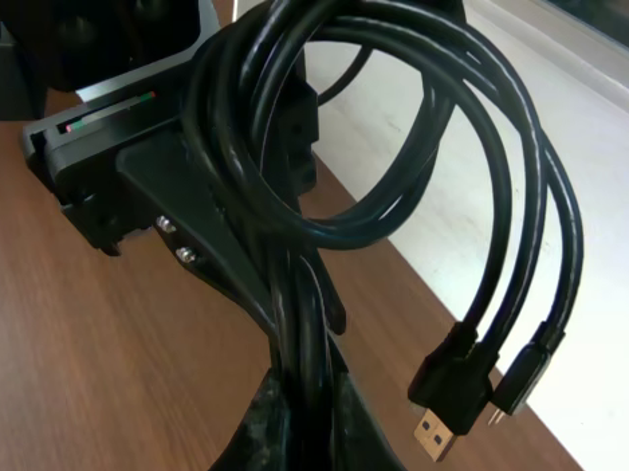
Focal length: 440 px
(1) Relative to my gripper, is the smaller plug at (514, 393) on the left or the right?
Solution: right
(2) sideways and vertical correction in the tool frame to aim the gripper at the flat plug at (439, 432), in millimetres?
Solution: 40 millimetres right; 49 millimetres down
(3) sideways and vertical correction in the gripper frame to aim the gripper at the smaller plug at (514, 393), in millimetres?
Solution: 59 millimetres right; 26 millimetres down
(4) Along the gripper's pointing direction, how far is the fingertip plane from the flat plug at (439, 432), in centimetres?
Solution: around 3.5 centimetres
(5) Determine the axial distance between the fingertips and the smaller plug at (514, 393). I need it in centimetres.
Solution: around 2.9 centimetres
